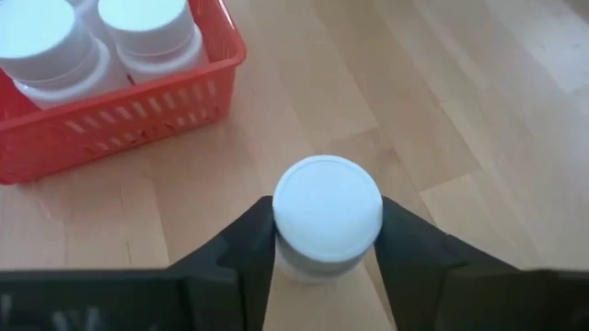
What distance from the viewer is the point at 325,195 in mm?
103

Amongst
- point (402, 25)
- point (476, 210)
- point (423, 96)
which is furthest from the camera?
point (402, 25)

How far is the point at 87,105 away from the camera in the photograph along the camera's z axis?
0.428 feet

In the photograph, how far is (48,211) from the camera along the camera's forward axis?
158mm

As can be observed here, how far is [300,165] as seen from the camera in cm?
10.7

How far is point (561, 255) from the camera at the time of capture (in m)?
0.17

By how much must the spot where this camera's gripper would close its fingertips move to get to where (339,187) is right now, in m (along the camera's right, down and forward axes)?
(0.006, -0.011, -0.004)

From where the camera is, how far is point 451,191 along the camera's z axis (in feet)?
0.58

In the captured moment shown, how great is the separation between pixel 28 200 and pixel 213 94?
0.12 m

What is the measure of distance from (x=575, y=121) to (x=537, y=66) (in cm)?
4.9

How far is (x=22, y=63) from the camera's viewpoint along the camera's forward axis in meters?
0.12

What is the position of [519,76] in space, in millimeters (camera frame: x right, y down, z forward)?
(166, -65, 218)

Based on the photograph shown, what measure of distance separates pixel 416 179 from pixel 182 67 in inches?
5.67

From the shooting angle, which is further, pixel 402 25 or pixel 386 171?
pixel 402 25

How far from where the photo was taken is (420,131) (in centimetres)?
19.4

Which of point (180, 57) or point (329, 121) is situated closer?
point (180, 57)

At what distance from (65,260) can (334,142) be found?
158 millimetres

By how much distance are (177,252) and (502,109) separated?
0.23 m

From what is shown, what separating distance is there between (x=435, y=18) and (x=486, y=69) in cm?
5.8

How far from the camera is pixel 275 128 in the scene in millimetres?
188

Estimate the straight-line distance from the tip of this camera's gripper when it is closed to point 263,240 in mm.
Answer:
37

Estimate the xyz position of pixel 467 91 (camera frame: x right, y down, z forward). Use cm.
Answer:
(12.3, -5.2, 21.0)

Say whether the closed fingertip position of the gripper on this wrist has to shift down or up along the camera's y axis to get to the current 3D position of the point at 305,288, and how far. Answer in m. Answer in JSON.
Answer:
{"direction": "down", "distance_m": 0.044}

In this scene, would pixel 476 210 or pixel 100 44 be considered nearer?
pixel 100 44

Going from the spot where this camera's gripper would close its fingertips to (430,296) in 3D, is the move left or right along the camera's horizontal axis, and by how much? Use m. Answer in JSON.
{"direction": "right", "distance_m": 0.020}

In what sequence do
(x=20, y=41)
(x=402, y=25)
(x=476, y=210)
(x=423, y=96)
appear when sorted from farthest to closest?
(x=402, y=25), (x=423, y=96), (x=476, y=210), (x=20, y=41)

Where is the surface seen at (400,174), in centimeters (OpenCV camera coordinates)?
(6.5, 0.5, 18.0)
